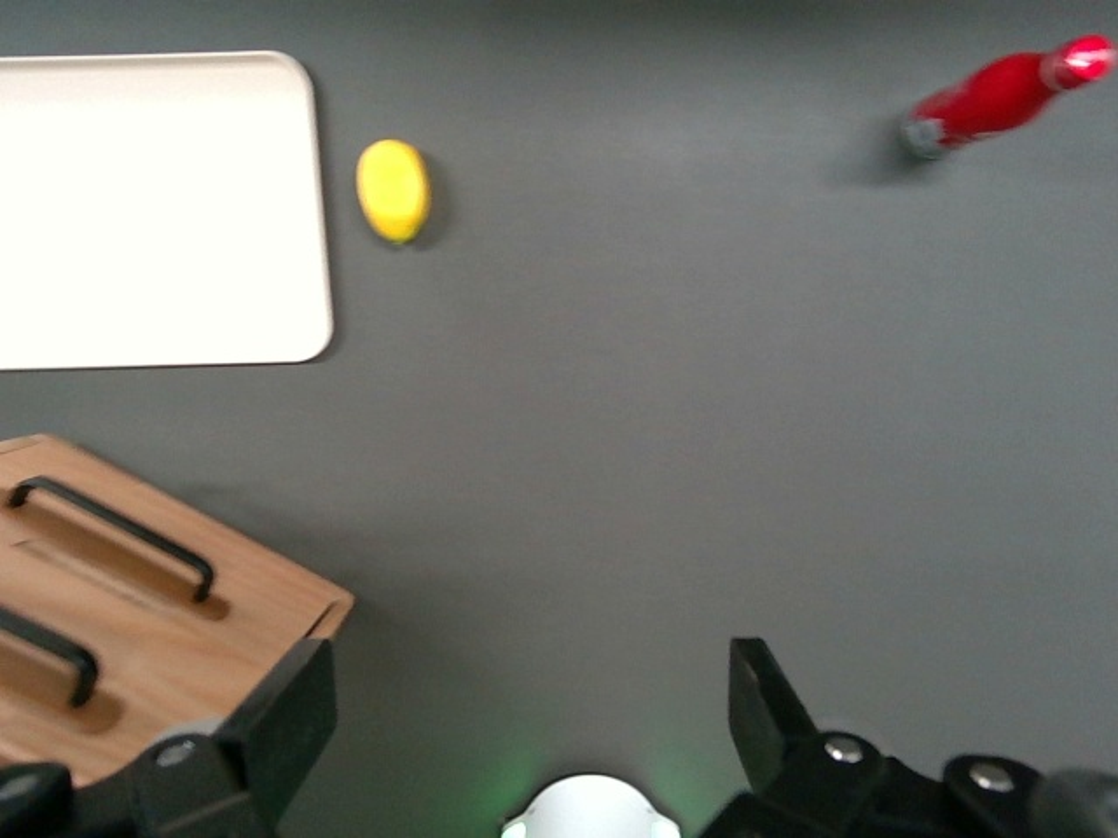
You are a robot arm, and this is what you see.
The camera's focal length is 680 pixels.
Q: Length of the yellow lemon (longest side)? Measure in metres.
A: approx. 0.084 m
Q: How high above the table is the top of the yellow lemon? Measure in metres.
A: approx. 0.041 m
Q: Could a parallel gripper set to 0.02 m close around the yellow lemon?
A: no
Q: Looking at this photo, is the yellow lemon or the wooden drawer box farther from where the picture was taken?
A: the yellow lemon
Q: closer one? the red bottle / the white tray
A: the red bottle
